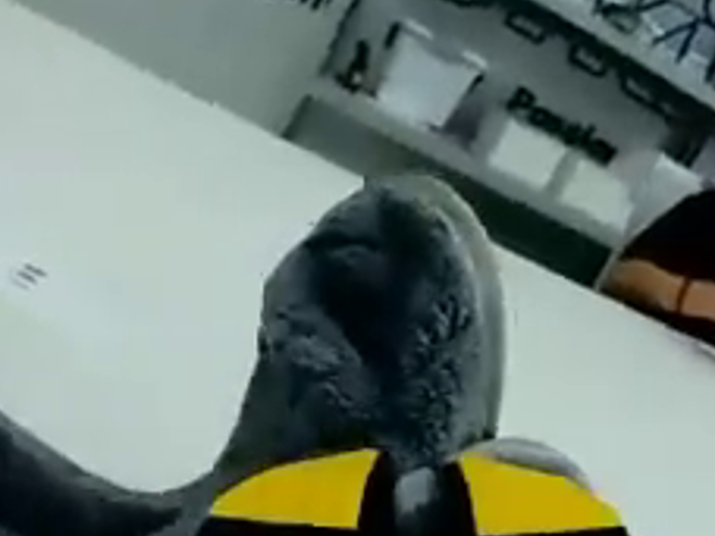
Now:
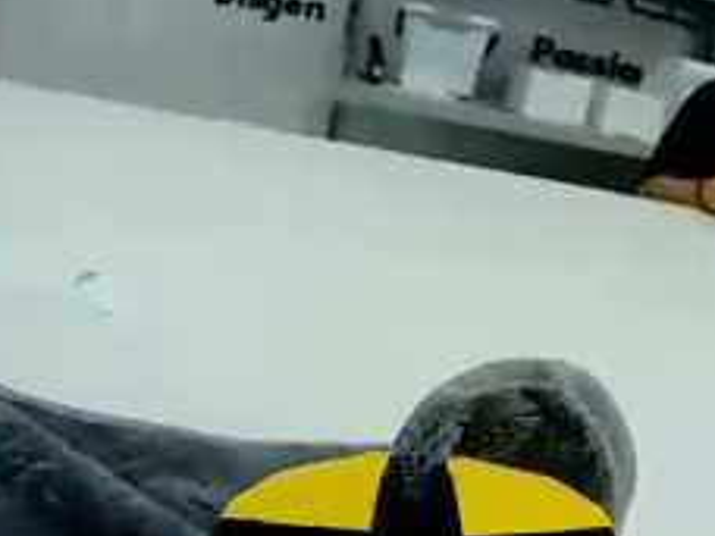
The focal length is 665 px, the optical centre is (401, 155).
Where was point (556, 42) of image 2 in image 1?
[537, 98]
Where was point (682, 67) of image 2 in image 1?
[657, 160]
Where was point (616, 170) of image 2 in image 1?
[566, 246]
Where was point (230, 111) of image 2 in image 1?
[199, 73]
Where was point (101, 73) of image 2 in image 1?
out of view
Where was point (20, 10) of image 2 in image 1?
out of view
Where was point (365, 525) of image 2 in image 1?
on the gripper
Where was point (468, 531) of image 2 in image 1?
on the gripper
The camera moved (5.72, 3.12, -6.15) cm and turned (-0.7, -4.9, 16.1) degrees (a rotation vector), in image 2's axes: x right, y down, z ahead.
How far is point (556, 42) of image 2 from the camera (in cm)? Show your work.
Same point in image 1: (537, 98)
Lens distortion: small
Without the rotation = (537, 98) rotated by (0.7, 4.9, -16.1) degrees = (574, 44)
Disparity in x = 574 - 556 = 18 px
Pixels from centre = 574 - 401 = 173 px
Depth = (focal length * move right - pixels from centre * move ahead) / disparity = (665 * 5.72 - 173 * (-6.15)) / 18 = (3803.8 - (-1063.95)) / 18 = 4867.75 / 18 = 270.4 cm
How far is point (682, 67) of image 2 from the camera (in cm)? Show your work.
Same point in image 1: (657, 160)
Lens distortion: too large to triangulate
Depth ~ 215.2 cm
